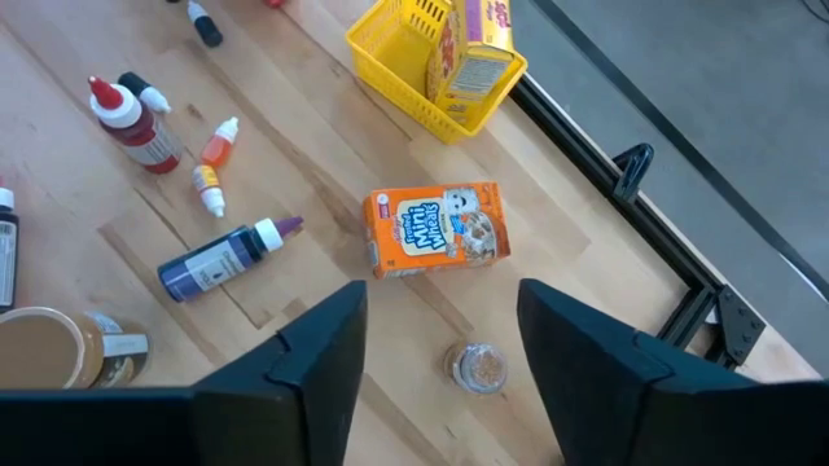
Question: Choose right or left: which side of the small jar at (478,366) is the gripper on in the image?
[1] right
[2] left
Answer: 2

Question: Tell me whether the orange box at (438,232) needs to go down or up in the image to reach the small jar at (478,366).
[1] up
[2] down
Answer: 2

